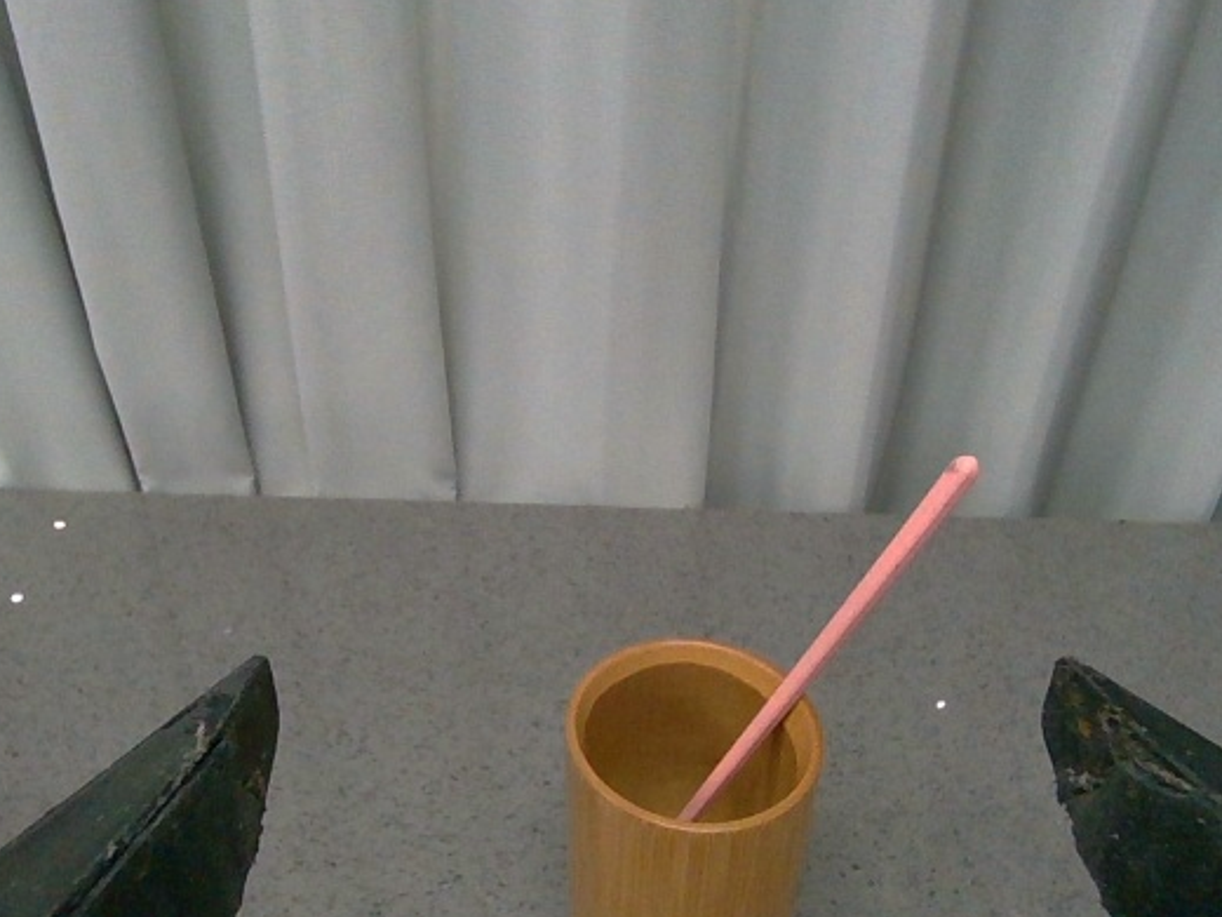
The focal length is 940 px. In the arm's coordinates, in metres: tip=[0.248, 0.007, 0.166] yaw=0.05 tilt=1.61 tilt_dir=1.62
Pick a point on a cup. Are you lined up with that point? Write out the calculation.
Cup: pixel (682, 906)
Where the gripper would land, going straight down: below the image
Gap right in the image ≈ 0.023 m
Gap up in the image ≈ 0.112 m
Image right, in the arm's axes = (cos(yaw), sin(yaw)) = (cos(0.05), sin(0.05)) = (0.999, 0.050)
Image up, in the arm's axes = (-sin(yaw), cos(yaw)) = (-0.050, 0.999)
Move = gap right * image right + gap up * image up = 0.023 * (0.999, 0.050) + 0.112 * (-0.050, 0.999) = (0.017, 0.113) m
Goal = tip + move = (0.248, 0.007) + (0.017, 0.113) = (0.265, 0.120) m
Distance to move = sqrt(0.017^2 + 0.113^2) = 0.114 m
Lined up (within 0.02 m)? 0.114 >= 0.02, so no
